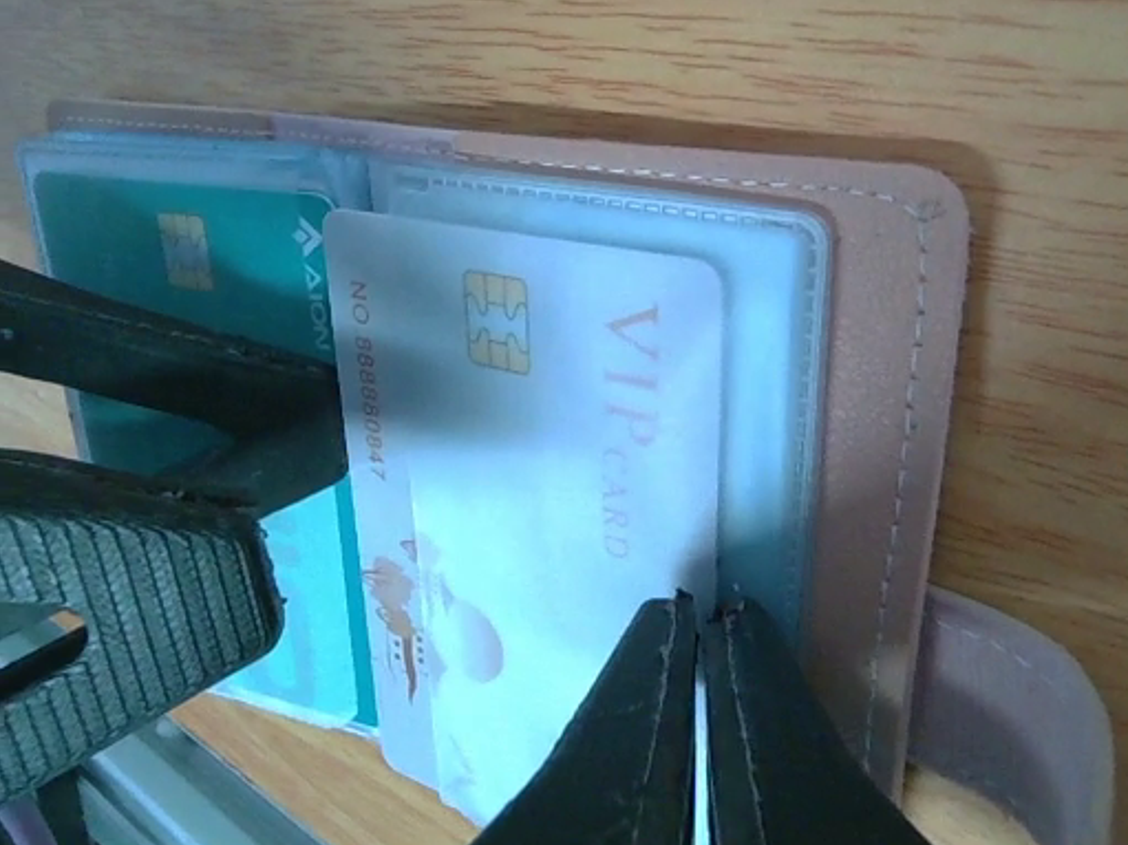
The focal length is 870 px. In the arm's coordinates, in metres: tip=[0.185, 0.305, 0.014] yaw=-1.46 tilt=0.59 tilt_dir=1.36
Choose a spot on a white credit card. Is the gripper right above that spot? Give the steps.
White credit card: pixel (548, 367)
Where the gripper would land: (701, 645)
Gap right in the image ≈ -0.018 m
Gap up in the image ≈ 0.030 m
Image right, in the arm's axes = (cos(yaw), sin(yaw)) = (cos(-1.46), sin(-1.46)) = (0.111, -0.994)
Image up, in the arm's axes = (-sin(yaw), cos(yaw)) = (0.994, 0.111)
Move = gap right × image right + gap up × image up = -0.018 × (0.111, -0.994) + 0.030 × (0.994, 0.111) = (0.028, 0.021) m
New position = tip + move = (0.185, 0.305) + (0.028, 0.021) = (0.213, 0.326) m
Length of the move = √(0.028² + 0.021²) = 0.035 m
Lined up (within 0.02 m)? 0.035 ≥ 0.02, so no
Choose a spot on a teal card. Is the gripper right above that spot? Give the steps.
Teal card: pixel (224, 257)
Where the gripper would land: (701, 645)
Gap right in the image ≈ -0.073 m
Gap up in the image ≈ 0.037 m
Image right, in the arm's axes = (cos(yaw), sin(yaw)) = (cos(-1.46), sin(-1.46)) = (0.111, -0.994)
Image up, in the arm's axes = (-sin(yaw), cos(yaw)) = (0.994, 0.111)
Move = gap right × image right + gap up × image up = -0.073 × (0.111, -0.994) + 0.037 × (0.994, 0.111) = (0.029, 0.077) m
New position = tip + move = (0.185, 0.305) + (0.029, 0.077) = (0.214, 0.382) m
Length of the move = √(0.029² + 0.077²) = 0.082 m
Lined up (within 0.02 m)? 0.082 ≥ 0.02, so no
